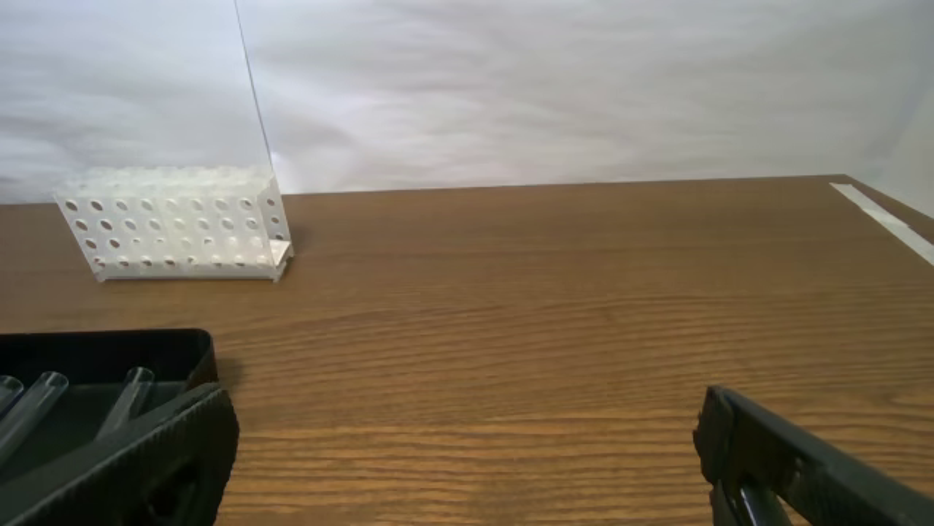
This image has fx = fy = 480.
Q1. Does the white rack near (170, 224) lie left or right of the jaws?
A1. left

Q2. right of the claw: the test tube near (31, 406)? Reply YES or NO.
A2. NO

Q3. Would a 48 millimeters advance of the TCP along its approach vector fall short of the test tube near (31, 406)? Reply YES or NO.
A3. YES

